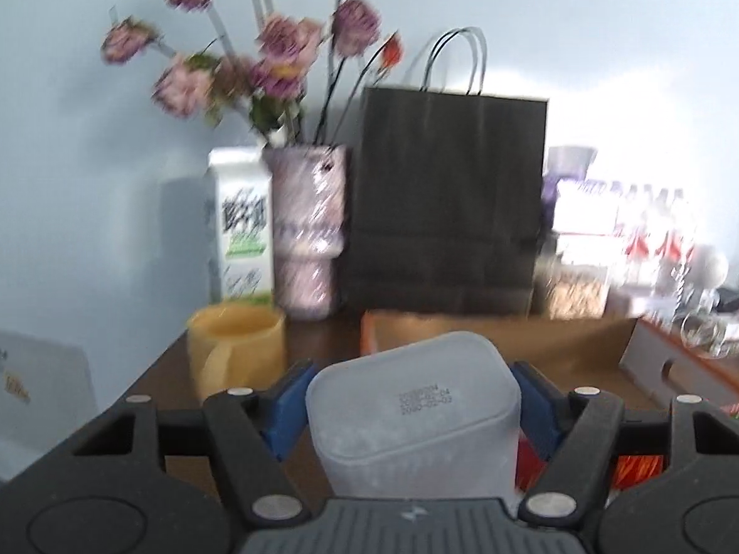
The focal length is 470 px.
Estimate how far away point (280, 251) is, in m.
0.611
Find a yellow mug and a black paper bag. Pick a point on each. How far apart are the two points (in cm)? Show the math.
Yellow mug: pixel (237, 348), depth ≈ 38.4 cm
Black paper bag: pixel (449, 201), depth ≈ 62.3 cm
Gap across the image ≈ 25.3 cm
Depth gap = 62.3 - 38.4 = 23.9 cm
Straight-line distance = sqrt(gap across the image^2 + depth gap^2) = sqrt(25.3^2 + 23.9^2) = 34.8 cm
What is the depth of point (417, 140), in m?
0.610
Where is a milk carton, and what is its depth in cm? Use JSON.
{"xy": [240, 226], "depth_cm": 55.7}
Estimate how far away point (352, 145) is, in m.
0.676
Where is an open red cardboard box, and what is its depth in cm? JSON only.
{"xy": [543, 339], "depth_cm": 51.1}
